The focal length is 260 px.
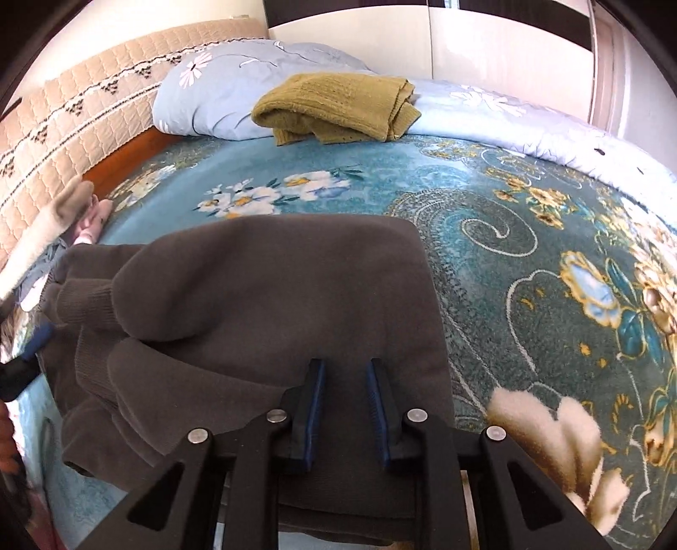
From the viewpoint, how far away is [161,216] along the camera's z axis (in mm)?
334

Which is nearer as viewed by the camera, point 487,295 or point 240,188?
point 487,295

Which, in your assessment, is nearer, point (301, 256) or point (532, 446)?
point (532, 446)

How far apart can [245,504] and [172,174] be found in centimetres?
69.0

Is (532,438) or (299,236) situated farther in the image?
(299,236)

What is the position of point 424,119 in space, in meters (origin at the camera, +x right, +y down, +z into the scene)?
(0.142, -0.312, 0.362)

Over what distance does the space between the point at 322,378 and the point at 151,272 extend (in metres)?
0.12

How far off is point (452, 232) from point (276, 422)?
0.20 metres

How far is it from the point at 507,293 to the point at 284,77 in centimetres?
76.4

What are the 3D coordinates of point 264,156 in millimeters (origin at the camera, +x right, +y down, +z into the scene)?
(-145, -259, 412)

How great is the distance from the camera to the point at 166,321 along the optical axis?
135 mm

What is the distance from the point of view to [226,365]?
0.13 meters

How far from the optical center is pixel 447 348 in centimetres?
14.0

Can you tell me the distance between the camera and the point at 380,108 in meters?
0.34

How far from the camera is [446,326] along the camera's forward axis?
15.0 cm

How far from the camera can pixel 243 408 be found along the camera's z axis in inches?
4.54

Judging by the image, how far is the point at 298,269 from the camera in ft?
0.49

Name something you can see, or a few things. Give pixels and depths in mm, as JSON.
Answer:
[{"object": "grey sweatshirt", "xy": [262, 296], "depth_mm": 146}, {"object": "olive sweater", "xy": [334, 105], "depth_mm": 319}]
